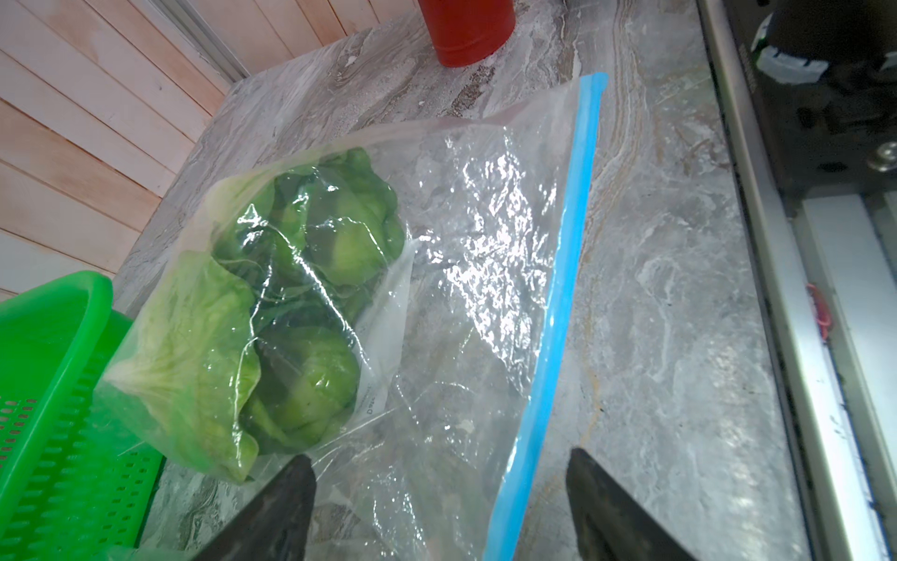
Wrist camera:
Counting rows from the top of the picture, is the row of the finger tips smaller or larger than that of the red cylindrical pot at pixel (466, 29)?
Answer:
larger
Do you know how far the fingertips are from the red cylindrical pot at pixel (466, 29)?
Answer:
35.8 centimeters
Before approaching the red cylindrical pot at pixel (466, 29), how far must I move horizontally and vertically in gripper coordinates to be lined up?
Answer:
right: 2.6 centimeters / up: 16.0 centimeters
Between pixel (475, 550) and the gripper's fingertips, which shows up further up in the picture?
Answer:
the gripper's fingertips
